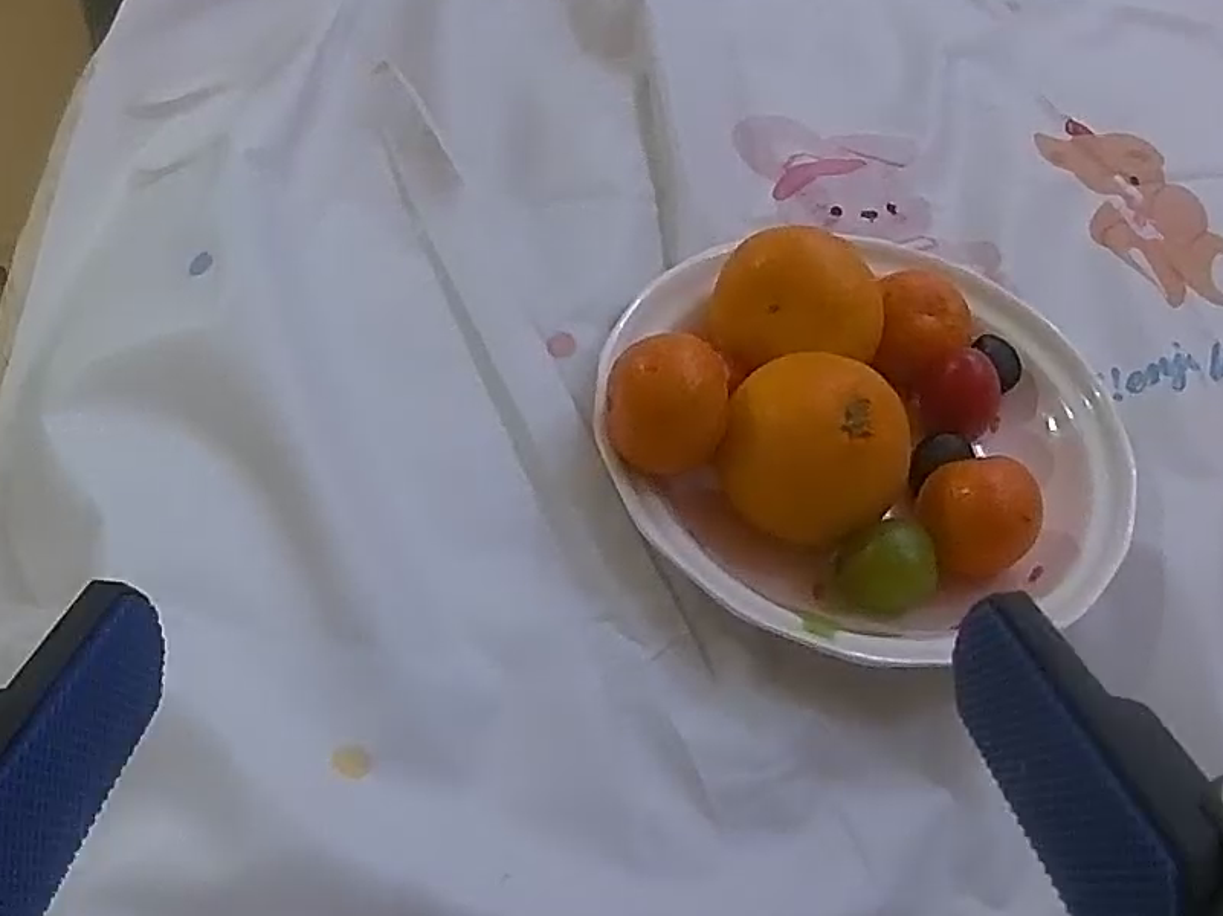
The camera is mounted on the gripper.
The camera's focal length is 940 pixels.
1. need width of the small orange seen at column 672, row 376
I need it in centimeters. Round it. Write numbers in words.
Four centimetres
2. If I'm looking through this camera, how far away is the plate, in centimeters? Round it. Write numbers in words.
Thirty-two centimetres
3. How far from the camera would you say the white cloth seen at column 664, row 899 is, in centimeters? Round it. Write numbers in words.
Twenty-one centimetres
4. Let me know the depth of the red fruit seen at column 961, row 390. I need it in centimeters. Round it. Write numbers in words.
Thirty-two centimetres
